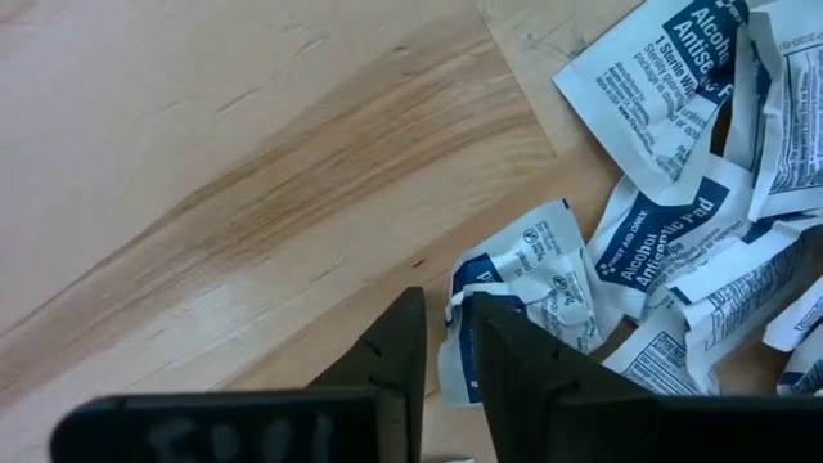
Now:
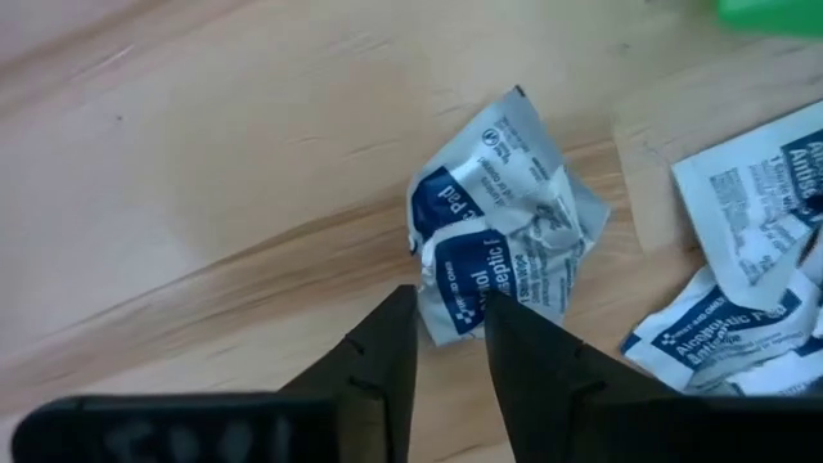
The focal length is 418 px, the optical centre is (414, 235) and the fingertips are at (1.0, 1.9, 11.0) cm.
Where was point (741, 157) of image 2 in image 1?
[622, 49]
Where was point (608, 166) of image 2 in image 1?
[494, 69]
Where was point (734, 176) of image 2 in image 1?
[620, 71]
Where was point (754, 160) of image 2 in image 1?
[636, 48]
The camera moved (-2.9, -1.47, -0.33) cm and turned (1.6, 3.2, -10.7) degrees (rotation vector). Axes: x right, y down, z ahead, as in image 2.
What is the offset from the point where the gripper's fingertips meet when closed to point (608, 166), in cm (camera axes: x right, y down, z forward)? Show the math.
In image 1: (494, 69)
Lens distortion: small
With the camera's turn undone = (494, 69) rotated by (-1.6, -3.2, 10.7) degrees = (497, 99)
Parallax in x = 497 - 608 = -111 px
Pixels from centre = 497 - 414 = 83 px
Depth = (focal length × move right - pixels from centre × move ahead) / parallax = (418 × (-2.9) - 83 × (-0.33)) / (-111) = (-1212.2 - (-27.39)) / (-111) = -1184.81 / (-111) = 10.7 cm
Right of the camera = (x - centre x) × depth / focal length = (608 - 414) × 10.7 / 418 = 5.0 cm
Down from the camera = (y - centre y) × depth / focal length = (166 - 235) × 10.7 / 418 = -1.8 cm
From the fingertips = (right, down, depth) - fingertips = (5.0, -1.8, 10.7) - (1.0, 1.9, 11.0) = (4.0, -3.7, -0.3) cm
If I closed now, would that point be between the fingertips? no
